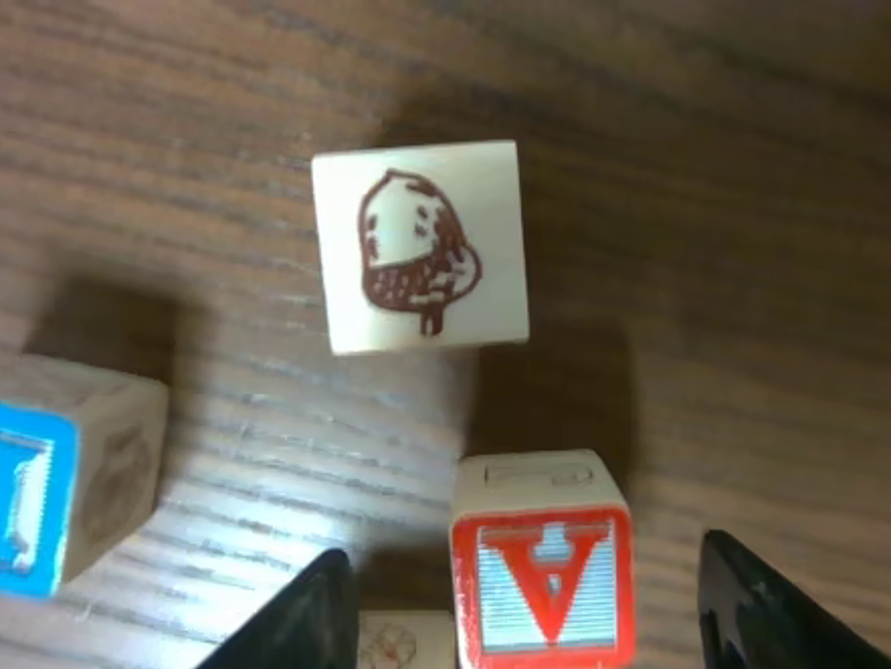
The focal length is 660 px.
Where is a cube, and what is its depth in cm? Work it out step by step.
Location: (540, 508)
Edge pixels: (452, 570), (630, 559)
Size in pixels = √((630 - 452)² + (570 - 559)²) = 178 px
Physical size ≈ 2.9 cm
Depth = focal length × physical size / size in pixels = 660 × 2.9 / 178 = 10.8 cm
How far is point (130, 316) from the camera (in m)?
0.126
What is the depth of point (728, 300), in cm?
13.1
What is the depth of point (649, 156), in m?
0.126
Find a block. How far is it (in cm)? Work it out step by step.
Location: (419, 203)
Edge pixels: (322, 254), (521, 240)
Size in pixels = √((521 - 322)² + (254 - 240)²) = 199 px
Physical size ≈ 2.9 cm
Depth = focal length × physical size / size in pixels = 660 × 2.9 / 199 = 9.6 cm
